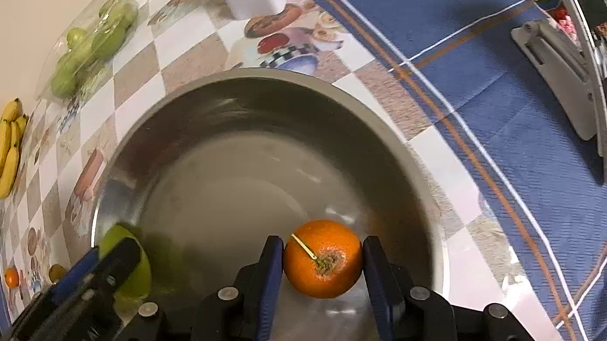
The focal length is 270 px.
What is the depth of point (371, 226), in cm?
14.4
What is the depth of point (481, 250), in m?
0.133
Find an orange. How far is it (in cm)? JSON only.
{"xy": [327, 277], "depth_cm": 10.7}
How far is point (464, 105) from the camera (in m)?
0.156
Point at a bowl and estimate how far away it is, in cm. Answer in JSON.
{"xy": [245, 155], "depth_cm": 17.3}
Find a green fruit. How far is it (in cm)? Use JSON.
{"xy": [138, 285], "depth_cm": 13.6}
